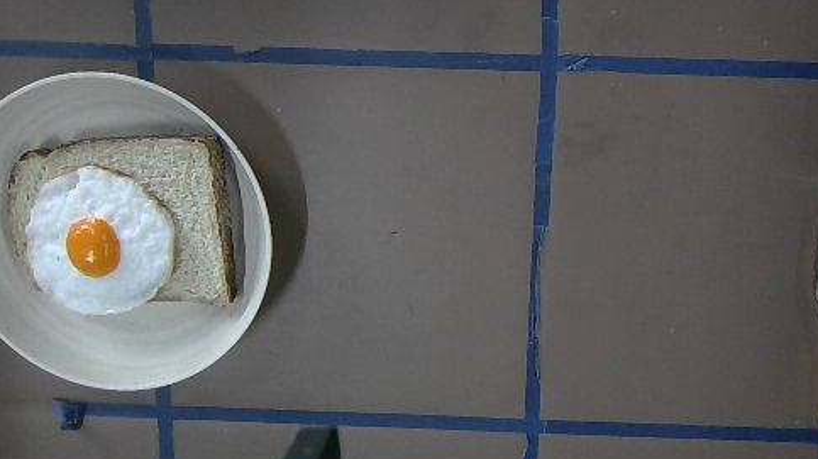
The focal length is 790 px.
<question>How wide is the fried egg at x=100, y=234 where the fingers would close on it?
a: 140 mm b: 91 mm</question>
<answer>b</answer>
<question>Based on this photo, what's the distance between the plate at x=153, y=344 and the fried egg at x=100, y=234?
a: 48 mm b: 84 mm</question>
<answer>b</answer>
